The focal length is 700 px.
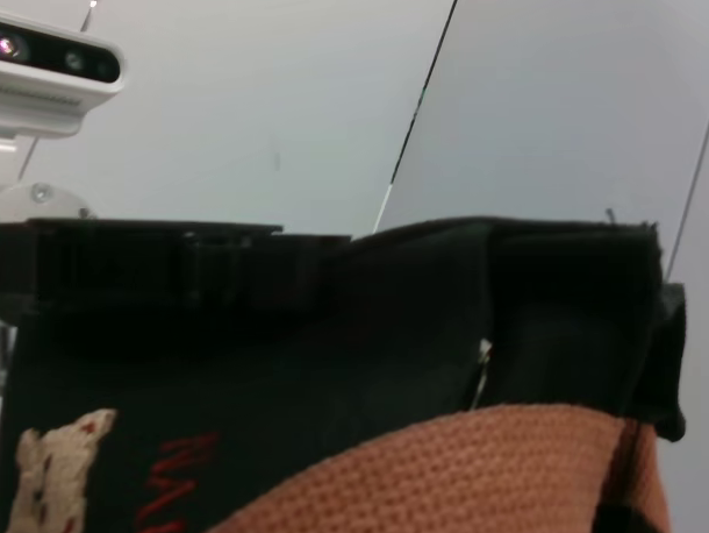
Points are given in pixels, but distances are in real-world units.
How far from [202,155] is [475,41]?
0.368 metres

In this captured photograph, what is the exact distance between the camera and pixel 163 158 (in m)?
0.754

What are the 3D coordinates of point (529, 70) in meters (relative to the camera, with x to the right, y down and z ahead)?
(0.196, -0.220, 0.795)

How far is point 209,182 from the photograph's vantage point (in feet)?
2.574

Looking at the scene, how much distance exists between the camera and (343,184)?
0.879 meters

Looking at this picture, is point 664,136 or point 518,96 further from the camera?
point 518,96

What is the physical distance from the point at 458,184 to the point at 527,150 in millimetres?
94

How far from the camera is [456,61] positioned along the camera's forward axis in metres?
0.892

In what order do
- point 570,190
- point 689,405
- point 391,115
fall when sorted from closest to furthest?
point 689,405, point 570,190, point 391,115

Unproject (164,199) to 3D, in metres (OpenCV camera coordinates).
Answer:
(-0.205, -0.072, 0.760)

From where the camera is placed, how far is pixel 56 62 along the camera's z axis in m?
0.321

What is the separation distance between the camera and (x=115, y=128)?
2.374 ft

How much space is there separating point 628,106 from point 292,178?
37.6 centimetres

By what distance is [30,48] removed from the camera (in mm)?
310

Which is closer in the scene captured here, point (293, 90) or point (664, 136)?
point (664, 136)

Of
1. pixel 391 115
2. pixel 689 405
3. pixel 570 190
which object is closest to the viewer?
pixel 689 405

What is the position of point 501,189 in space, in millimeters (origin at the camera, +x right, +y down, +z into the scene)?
(162, -85, 775)

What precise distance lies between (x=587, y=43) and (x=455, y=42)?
21.1 centimetres

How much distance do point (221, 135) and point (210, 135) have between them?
12 millimetres

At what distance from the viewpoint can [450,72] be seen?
89.4 centimetres

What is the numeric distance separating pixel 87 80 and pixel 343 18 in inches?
22.30

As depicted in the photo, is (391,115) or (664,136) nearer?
(664,136)

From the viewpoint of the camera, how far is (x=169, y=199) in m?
0.763
